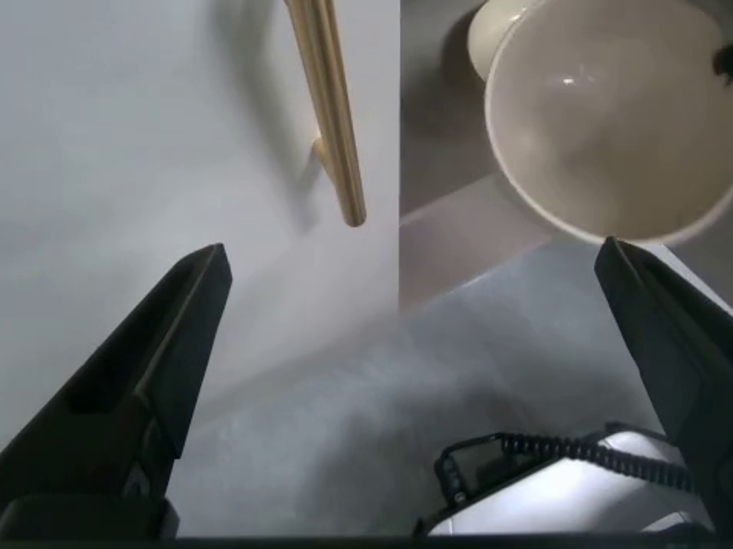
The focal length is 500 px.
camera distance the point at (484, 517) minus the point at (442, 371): -272 millimetres
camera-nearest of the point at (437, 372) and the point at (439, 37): The point at (439, 37)
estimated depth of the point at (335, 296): 423 millimetres
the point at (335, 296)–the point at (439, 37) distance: 237 millimetres
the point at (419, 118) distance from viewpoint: 406 millimetres
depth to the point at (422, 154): 400 millimetres
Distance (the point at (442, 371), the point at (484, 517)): 289 millimetres
